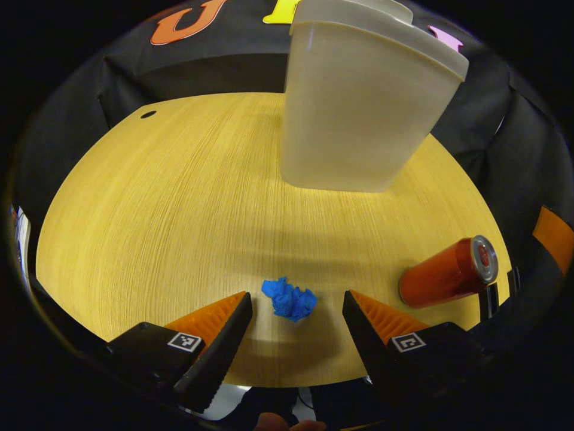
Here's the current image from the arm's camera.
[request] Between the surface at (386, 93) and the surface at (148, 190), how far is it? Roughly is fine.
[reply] 320 mm.
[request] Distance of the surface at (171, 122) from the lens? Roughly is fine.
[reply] 353 mm.
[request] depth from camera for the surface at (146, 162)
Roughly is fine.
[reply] 259 mm.
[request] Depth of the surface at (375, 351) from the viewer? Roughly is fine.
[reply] 68 mm.
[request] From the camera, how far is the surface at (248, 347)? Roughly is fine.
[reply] 132 mm.
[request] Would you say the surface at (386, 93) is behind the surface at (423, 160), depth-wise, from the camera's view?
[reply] No.
